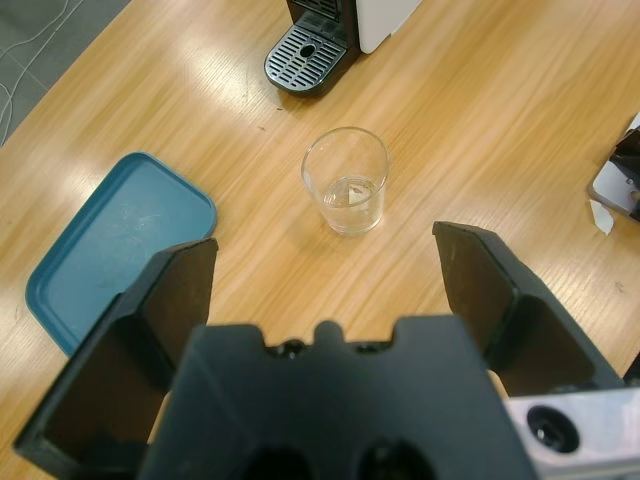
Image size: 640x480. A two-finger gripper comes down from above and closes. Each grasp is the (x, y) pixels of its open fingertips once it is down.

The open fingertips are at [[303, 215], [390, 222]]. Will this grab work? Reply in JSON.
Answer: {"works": false, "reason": "slips"}

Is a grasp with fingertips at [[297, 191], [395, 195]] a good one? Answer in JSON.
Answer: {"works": true}

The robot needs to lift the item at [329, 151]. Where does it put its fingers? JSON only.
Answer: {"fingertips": [[300, 190], [396, 164]]}

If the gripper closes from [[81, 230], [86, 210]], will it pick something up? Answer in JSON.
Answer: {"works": false, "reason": "finger_hits_object"}

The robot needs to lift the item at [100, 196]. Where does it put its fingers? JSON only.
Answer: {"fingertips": [[84, 196], [99, 223]]}

